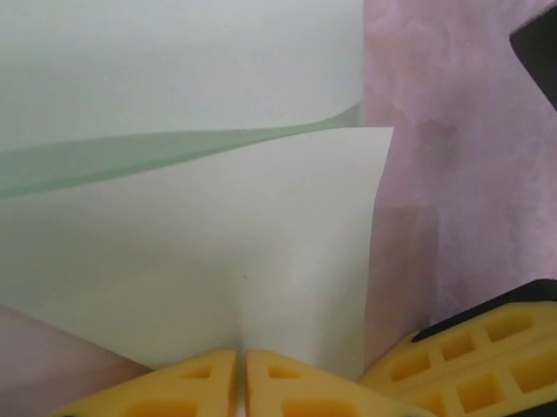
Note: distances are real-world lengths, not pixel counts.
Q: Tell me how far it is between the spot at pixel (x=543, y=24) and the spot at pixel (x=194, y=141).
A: 7.5 centimetres
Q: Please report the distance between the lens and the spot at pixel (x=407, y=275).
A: 12.7 centimetres
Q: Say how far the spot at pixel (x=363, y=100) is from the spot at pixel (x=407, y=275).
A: 4.9 centimetres
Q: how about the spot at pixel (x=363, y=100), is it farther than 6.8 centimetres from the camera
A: yes
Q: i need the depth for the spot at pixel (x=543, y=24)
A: 9.7 centimetres
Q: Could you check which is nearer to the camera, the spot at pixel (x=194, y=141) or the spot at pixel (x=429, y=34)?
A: the spot at pixel (x=194, y=141)
